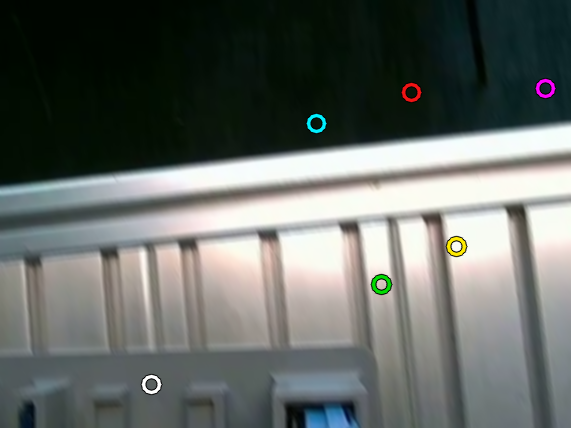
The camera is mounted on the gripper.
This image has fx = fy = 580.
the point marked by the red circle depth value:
1.075 m
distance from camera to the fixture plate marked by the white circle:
0.262 m
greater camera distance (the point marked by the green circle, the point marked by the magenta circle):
the point marked by the magenta circle
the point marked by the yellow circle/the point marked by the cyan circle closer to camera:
the point marked by the yellow circle
